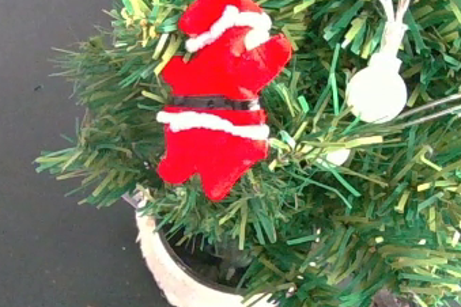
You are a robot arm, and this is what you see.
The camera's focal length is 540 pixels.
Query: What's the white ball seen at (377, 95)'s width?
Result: 0.015m
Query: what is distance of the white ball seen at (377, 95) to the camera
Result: 0.139m
